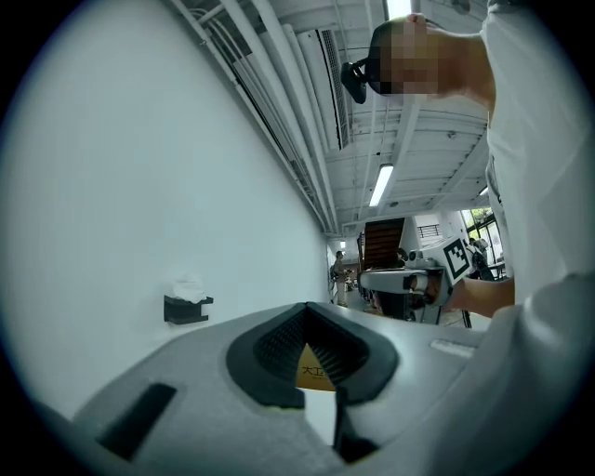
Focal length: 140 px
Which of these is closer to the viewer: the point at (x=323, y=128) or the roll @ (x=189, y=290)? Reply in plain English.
Of the point at (x=323, y=128) and the roll @ (x=189, y=290), the shallower in depth is the roll @ (x=189, y=290).
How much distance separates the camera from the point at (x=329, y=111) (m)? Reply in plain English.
The camera is separated from the point at (x=329, y=111) by 1.16 m.
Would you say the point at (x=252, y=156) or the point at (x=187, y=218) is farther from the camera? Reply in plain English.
Looking at the point at (x=252, y=156) and the point at (x=187, y=218), the one further back is the point at (x=252, y=156).
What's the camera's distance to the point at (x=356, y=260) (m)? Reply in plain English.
Seen from the camera, the point at (x=356, y=260) lies at a depth of 4.77 m.
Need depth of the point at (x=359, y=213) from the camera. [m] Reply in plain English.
The camera sees the point at (x=359, y=213) at a depth of 3.34 m.
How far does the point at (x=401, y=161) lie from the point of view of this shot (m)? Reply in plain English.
Along the camera's viewing axis, the point at (x=401, y=161) is 1.71 m out.
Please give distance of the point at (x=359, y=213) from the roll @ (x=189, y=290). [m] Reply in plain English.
The distance from the point at (x=359, y=213) to the roll @ (x=189, y=290) is 3.58 m.
